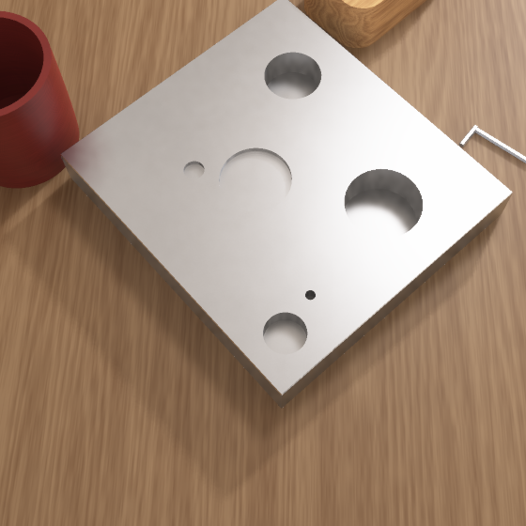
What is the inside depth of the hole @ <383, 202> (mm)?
25
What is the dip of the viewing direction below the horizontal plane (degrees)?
66
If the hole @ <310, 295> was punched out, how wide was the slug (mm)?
6
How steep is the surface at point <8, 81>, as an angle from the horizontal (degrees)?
88
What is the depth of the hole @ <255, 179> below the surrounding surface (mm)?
3
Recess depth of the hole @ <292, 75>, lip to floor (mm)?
22
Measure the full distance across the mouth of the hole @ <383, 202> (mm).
48
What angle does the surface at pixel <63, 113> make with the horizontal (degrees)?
89
